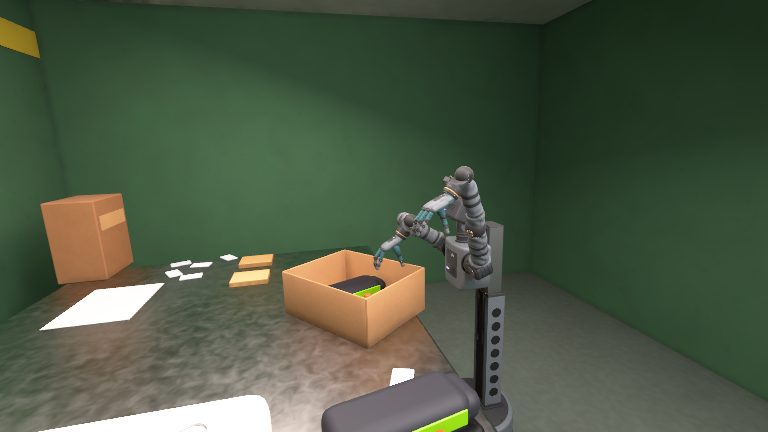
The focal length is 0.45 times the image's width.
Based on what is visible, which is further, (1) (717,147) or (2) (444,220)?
(1) (717,147)

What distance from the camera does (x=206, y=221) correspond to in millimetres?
3407

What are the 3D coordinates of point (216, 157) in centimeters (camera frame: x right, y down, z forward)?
(-156.7, -54.7, 332.1)

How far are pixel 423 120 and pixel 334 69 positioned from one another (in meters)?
1.023

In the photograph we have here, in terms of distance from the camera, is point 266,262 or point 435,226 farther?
point 435,226

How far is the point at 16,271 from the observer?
250.5cm

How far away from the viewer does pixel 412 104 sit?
3650mm

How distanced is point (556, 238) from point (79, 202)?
4110 millimetres

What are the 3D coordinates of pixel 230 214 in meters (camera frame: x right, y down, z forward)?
(-1.490, -0.015, 3.445)

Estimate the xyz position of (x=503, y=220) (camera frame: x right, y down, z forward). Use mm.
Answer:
(1399, 53, 4154)

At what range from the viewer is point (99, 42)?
295.1 cm

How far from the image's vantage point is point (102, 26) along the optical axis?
9.632 feet

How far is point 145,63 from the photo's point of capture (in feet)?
10.017

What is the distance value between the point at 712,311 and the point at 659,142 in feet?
4.070

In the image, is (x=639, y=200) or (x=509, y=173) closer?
(x=639, y=200)

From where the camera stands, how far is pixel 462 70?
370.3 centimetres

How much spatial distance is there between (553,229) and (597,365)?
166.6cm

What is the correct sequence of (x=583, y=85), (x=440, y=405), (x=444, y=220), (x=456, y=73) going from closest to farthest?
(x=440, y=405), (x=444, y=220), (x=583, y=85), (x=456, y=73)

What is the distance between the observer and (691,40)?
2410 millimetres

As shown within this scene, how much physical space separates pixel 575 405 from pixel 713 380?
1.032m

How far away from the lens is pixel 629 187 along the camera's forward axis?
294.7cm

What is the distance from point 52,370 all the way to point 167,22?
2.860 meters

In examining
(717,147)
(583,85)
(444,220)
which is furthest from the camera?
(583,85)
